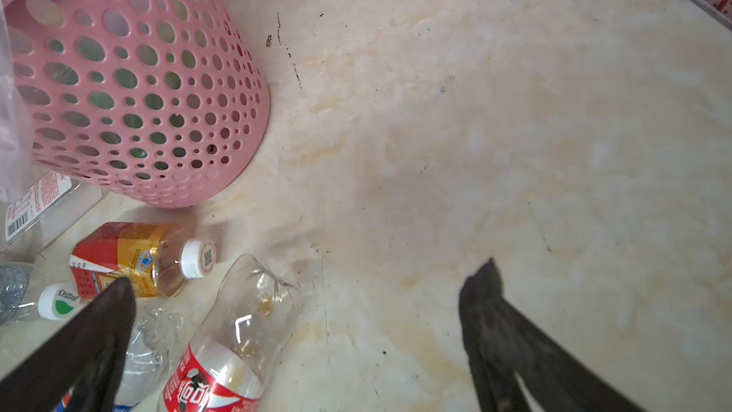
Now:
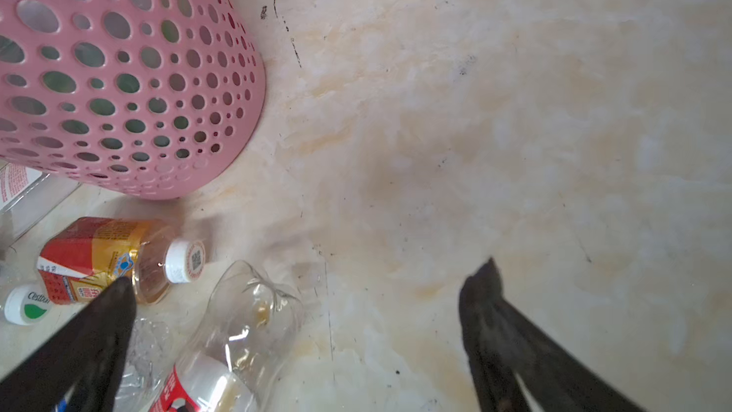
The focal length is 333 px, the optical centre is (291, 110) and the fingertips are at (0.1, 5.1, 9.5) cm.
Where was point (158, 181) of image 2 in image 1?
[175, 189]
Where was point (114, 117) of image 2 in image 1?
[141, 130]
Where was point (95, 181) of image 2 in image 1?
[121, 189]
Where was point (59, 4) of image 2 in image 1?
[106, 40]
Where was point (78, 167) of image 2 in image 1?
[109, 174]
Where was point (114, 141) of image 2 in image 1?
[140, 151]
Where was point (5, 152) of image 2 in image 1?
[53, 159]
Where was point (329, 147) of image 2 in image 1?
[325, 158]
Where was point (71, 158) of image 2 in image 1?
[104, 166]
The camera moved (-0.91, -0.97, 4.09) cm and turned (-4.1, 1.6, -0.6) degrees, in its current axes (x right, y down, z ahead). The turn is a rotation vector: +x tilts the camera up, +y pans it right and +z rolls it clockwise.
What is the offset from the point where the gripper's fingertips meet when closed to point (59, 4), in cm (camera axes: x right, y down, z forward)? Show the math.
In image 1: (106, 40)
Lens distortion: small
Corrected for the turn = (106, 40) rotated by (4.1, -1.6, 0.6) degrees = (91, 11)
Shift in x = 91 - 59 = 32 px
Pixels from centre = 91 - 291 = -200 px
Depth = (focal length × move right - pixels from centre × move ahead) / shift = (333 × (-0.91) - (-200) × 4.09) / 32 = (-303.03 - (-818)) / 32 = 514.97 / 32 = 16.1 cm
Right of the camera ≈ -11.2 cm
Down from the camera ≈ -4.8 cm
Offset = (right, down, depth) - fingertips = (-11.2, -4.8, 16.1) - (0.1, 5.1, 9.5) = (-11.3, -9.9, 6.6) cm
Is that point where the fingertips would close? no
